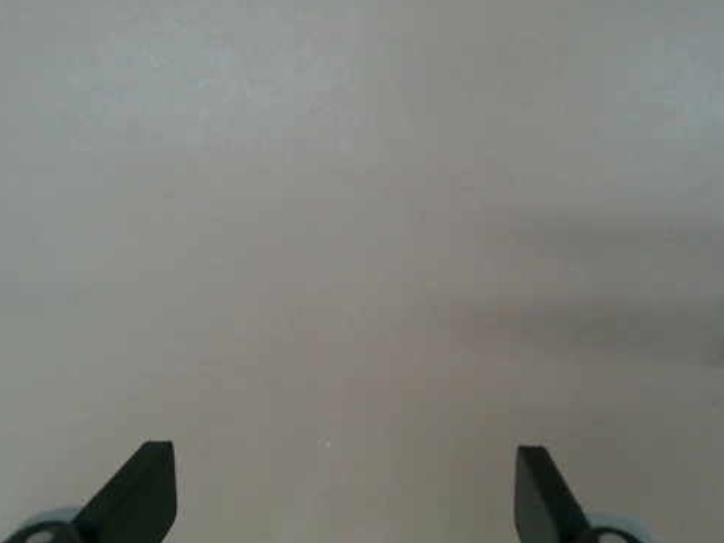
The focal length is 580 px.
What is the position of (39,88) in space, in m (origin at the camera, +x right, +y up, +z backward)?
(-0.325, 0.185, -0.589)

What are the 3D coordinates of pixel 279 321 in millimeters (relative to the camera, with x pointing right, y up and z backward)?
(-87, -53, -618)

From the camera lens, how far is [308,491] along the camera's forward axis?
66.1cm

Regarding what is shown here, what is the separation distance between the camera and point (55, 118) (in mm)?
594

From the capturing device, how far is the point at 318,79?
559 millimetres

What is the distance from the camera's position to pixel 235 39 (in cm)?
55.9

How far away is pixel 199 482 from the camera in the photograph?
2.206 feet

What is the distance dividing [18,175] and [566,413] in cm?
62.9

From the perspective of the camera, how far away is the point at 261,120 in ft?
1.880

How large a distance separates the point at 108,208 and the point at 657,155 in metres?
0.554

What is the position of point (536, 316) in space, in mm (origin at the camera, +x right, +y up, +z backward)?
(180, -47, -589)

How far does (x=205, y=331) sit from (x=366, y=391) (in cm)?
18.5

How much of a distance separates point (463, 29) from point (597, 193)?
0.668ft

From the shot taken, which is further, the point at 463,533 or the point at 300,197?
the point at 463,533

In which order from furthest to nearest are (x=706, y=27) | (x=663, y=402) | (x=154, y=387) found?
(x=154, y=387)
(x=663, y=402)
(x=706, y=27)

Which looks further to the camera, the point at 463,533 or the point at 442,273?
the point at 463,533

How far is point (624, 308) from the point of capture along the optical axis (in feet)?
1.895

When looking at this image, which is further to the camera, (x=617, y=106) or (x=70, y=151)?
(x=70, y=151)

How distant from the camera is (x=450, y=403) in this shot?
2.032 ft

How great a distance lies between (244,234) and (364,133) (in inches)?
6.37

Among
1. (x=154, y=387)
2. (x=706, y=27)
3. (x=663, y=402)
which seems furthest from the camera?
(x=154, y=387)

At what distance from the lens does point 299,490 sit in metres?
0.661

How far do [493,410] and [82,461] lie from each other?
1.558 feet
